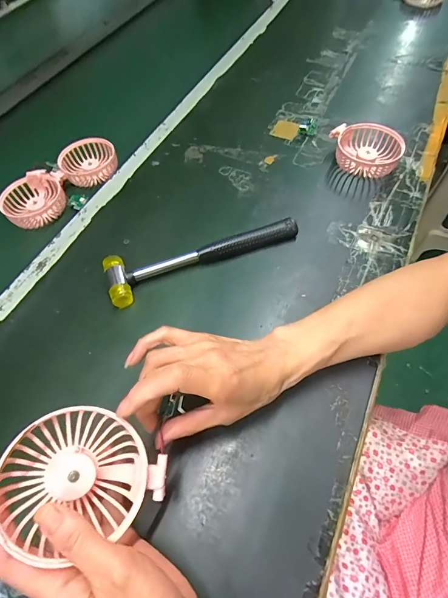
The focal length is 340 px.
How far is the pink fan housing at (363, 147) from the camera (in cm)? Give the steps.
Endpoints: (335, 150), (405, 150)
Physical size ≈ 10.1 cm
Size in pixels = 405 - 335 = 70 px
Distance = focal length * physical size / size in pixels = 340 * 10.1 / 70 = 49.1 cm
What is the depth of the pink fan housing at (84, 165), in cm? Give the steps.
Endpoints: (57, 162), (118, 162)
Physical size ≈ 10.0 cm
Size in pixels = 118 - 57 = 61 px
Distance = focal length * physical size / size in pixels = 340 * 10.0 / 61 = 55.7 cm
